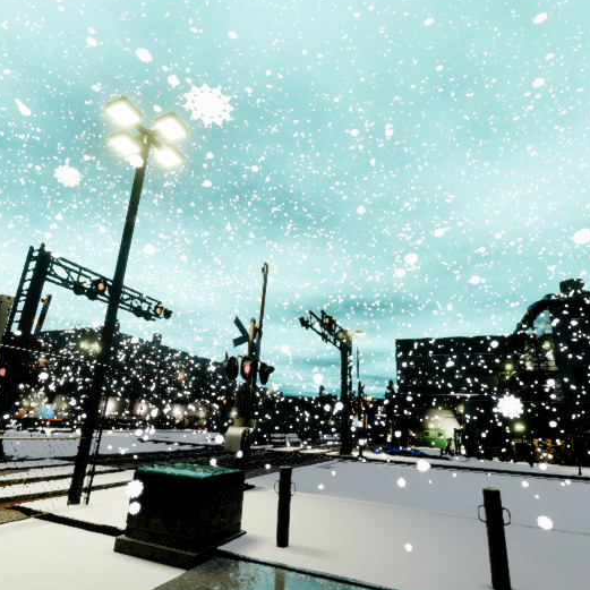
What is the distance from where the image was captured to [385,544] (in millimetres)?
6069

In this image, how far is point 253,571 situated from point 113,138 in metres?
11.4

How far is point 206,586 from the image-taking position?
425 centimetres

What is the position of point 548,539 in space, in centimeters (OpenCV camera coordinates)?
(490, 476, 697)

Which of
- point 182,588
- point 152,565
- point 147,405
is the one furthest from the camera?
point 147,405

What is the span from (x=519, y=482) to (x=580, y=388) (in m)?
20.0

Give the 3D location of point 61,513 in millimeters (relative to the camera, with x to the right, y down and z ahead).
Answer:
(-4519, 4241, 6670)

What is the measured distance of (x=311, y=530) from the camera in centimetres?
657

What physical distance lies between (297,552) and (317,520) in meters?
2.14

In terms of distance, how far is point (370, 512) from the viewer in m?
8.32

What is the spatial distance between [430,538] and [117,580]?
17.5 feet

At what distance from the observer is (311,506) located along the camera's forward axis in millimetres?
8563

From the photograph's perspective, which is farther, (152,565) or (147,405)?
(147,405)

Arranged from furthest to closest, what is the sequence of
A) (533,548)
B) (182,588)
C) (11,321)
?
1. (11,321)
2. (533,548)
3. (182,588)

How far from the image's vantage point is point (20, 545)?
17.6ft

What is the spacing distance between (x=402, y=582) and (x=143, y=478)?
4066 mm

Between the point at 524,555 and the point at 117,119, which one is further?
the point at 117,119

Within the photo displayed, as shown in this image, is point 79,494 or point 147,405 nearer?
point 79,494

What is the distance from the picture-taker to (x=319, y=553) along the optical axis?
5423 millimetres

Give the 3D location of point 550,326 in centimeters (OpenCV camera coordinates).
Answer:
(2376, 310, 3446)

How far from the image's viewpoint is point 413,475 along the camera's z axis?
18359 mm

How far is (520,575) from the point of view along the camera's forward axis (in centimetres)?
501

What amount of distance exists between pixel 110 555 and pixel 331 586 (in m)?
3.33
